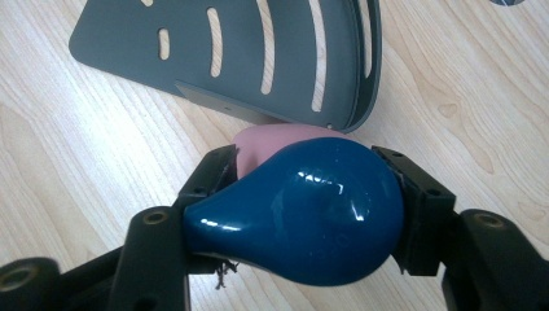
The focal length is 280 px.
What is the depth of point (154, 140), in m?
0.21
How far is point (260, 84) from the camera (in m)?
0.21
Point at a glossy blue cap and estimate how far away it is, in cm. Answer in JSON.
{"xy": [303, 220], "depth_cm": 7.1}
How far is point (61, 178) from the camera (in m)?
0.20
